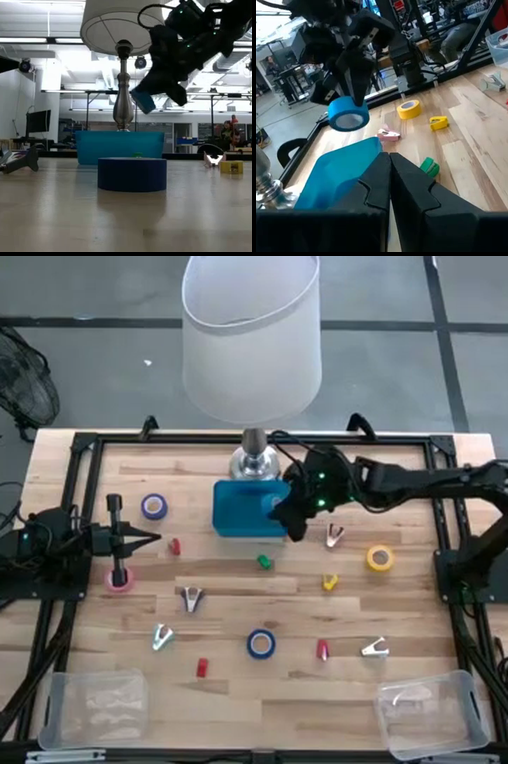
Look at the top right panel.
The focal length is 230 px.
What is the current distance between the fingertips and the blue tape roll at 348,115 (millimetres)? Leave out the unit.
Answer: 229
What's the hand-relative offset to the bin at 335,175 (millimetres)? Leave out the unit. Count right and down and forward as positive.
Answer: -83, 193, 306
